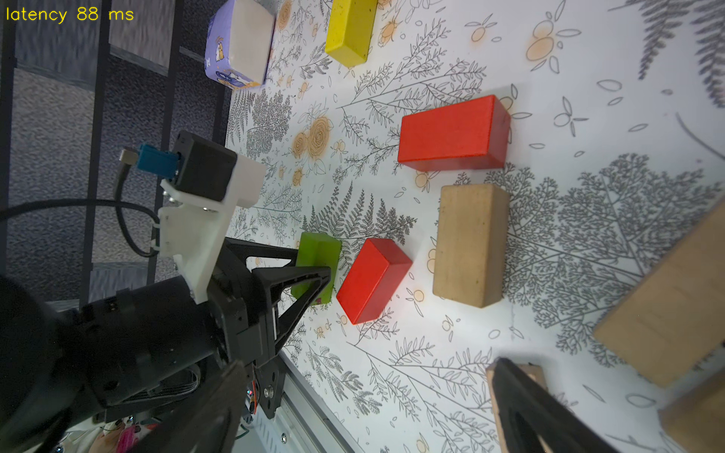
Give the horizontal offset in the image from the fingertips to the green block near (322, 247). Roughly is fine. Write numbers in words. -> Four centimetres left
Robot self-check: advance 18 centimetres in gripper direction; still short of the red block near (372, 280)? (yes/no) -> No
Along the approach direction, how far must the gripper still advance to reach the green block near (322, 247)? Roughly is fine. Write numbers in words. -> Fourteen centimetres
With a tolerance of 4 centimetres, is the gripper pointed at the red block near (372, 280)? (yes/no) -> Yes
